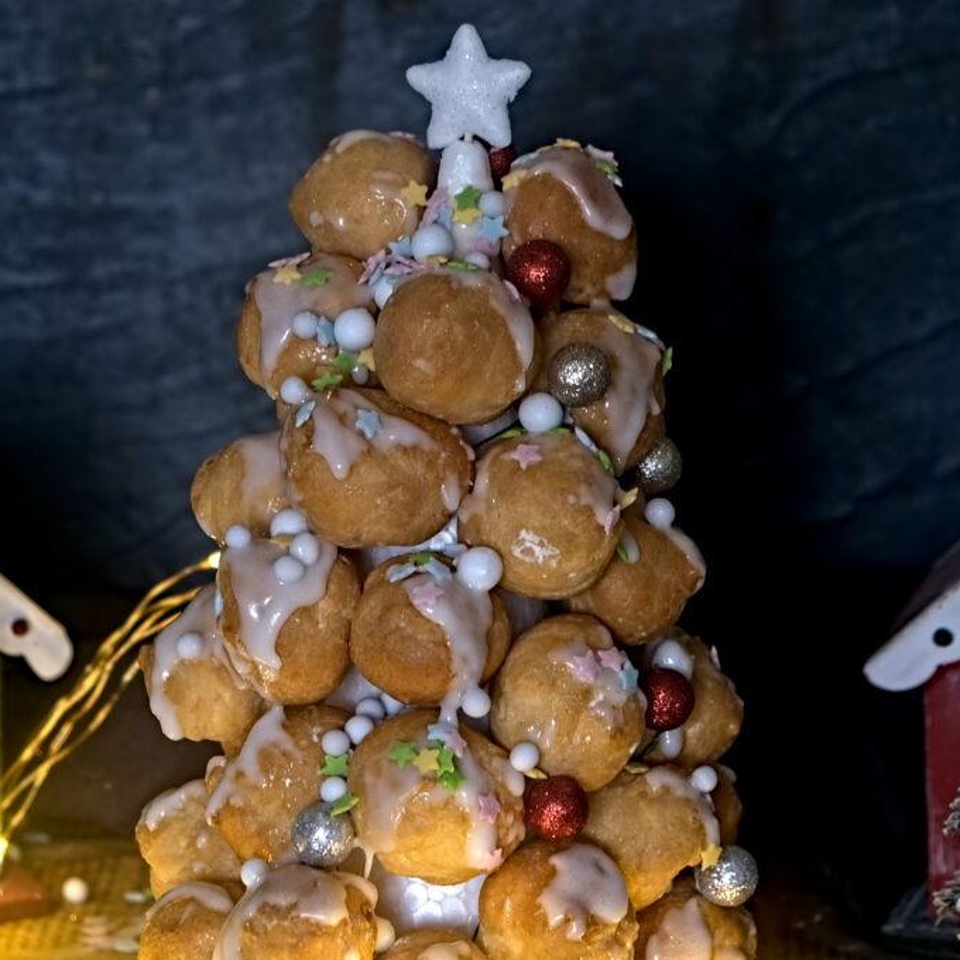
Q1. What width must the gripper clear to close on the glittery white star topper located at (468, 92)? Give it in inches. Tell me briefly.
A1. I'd say 1.1 inches.

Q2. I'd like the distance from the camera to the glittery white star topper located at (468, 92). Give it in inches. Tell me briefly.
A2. Close to 25.0 inches.

